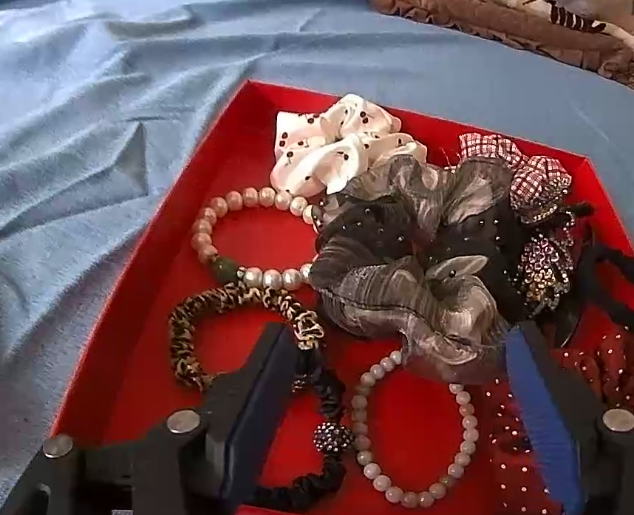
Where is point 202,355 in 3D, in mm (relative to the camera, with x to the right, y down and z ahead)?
(-46, 39, 174)

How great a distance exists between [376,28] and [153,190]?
0.343 meters

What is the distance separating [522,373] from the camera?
0.093m

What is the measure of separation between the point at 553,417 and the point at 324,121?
20.0 centimetres

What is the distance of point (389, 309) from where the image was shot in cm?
15.0

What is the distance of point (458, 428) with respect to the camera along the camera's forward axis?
0.164 m

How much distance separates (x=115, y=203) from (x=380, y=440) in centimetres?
17.7

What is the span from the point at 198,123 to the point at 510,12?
42.9 cm

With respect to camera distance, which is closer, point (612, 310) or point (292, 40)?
point (612, 310)

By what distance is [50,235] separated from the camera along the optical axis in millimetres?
207

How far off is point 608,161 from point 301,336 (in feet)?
1.064

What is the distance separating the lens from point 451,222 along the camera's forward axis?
0.601 ft

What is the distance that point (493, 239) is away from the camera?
0.598 ft

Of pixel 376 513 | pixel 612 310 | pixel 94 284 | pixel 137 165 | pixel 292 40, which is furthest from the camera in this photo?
pixel 292 40

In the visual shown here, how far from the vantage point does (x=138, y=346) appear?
6.67 inches

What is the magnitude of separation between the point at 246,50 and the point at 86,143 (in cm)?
17.7

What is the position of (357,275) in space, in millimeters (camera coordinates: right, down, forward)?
(13, 6, 152)

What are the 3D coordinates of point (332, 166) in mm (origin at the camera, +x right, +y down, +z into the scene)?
(7, -45, 224)

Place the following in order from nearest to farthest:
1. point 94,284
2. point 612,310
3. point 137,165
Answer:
point 612,310
point 94,284
point 137,165

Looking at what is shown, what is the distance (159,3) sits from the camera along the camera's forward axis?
42.8cm

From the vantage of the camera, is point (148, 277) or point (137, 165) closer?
point (148, 277)

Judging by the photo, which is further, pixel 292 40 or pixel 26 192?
pixel 292 40

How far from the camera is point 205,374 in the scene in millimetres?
164
